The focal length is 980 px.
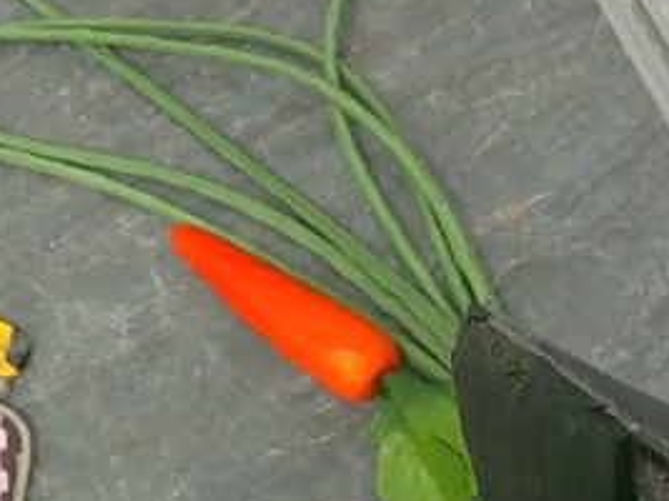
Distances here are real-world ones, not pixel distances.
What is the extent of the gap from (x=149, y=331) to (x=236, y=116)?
0.17m

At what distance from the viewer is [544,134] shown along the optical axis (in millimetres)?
635

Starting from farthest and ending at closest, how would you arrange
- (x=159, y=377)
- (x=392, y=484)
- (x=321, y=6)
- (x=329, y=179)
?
(x=321, y=6), (x=329, y=179), (x=159, y=377), (x=392, y=484)

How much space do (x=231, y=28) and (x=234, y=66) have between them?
0.099ft

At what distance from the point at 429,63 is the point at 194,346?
0.25m

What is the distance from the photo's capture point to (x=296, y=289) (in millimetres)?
575

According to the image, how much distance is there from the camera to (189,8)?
0.73 meters

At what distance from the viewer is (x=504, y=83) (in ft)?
2.15

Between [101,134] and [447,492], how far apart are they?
0.35 metres

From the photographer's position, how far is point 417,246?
1.970ft

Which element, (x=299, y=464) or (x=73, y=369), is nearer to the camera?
(x=299, y=464)

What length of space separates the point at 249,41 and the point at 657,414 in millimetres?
628

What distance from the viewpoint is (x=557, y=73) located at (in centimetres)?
65.4

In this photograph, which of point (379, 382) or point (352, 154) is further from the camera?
point (352, 154)

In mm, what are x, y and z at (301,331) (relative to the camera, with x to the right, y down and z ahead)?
(-20, 45, 557)

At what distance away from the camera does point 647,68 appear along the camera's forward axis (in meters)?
0.65

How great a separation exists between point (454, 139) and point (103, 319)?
253mm

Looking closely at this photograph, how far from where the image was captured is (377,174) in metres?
0.63

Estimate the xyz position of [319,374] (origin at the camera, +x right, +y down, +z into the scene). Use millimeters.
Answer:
(-10, 69, 554)

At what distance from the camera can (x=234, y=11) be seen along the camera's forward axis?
724 mm

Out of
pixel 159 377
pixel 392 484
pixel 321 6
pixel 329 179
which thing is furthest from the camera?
pixel 321 6

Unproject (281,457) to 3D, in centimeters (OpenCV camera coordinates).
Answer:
(-3.1, 11.7, 56.4)
